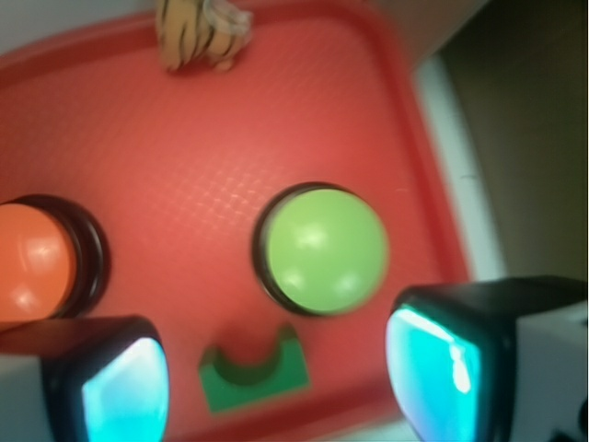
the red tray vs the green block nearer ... The green block.
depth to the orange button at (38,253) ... 16.1 cm.
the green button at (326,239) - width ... 7.2 cm.
